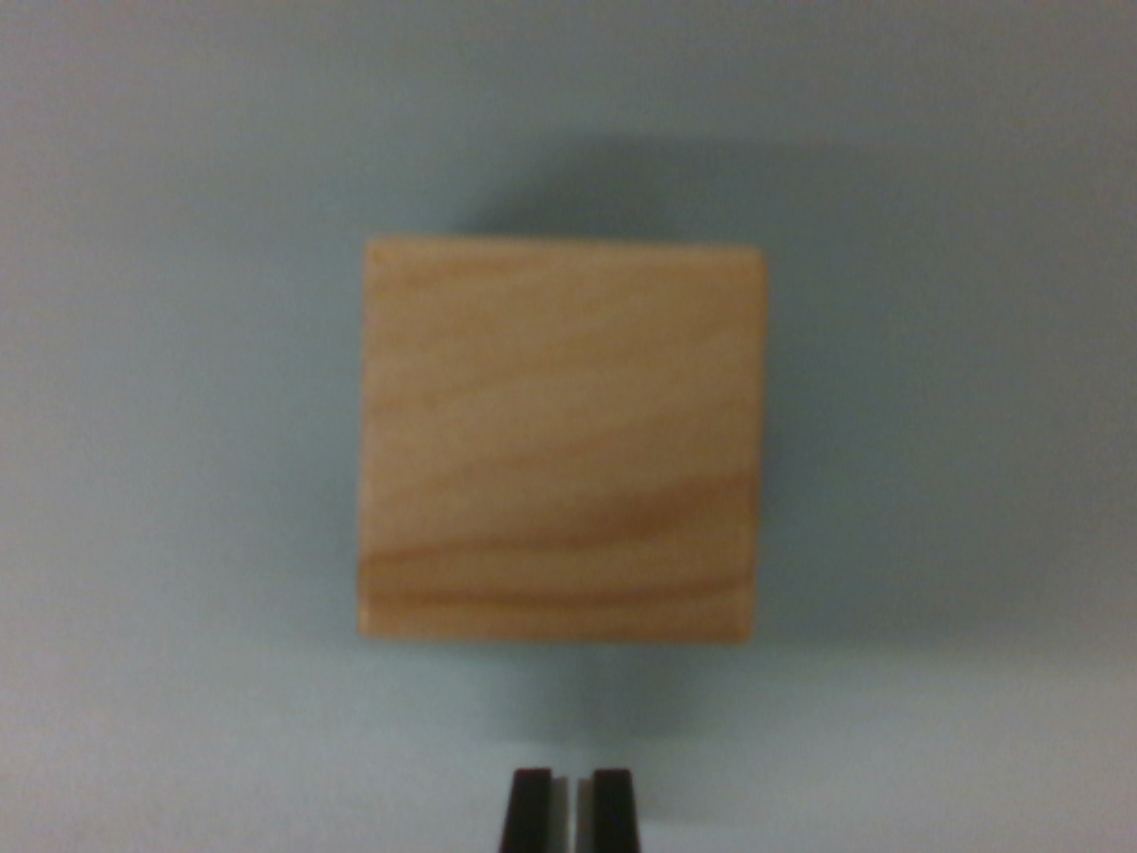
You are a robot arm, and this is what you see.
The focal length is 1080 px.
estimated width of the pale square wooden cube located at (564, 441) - 4cm.
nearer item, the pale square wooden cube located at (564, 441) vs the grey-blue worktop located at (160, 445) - The pale square wooden cube.
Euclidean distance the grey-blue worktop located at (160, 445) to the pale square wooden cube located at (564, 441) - 7cm.
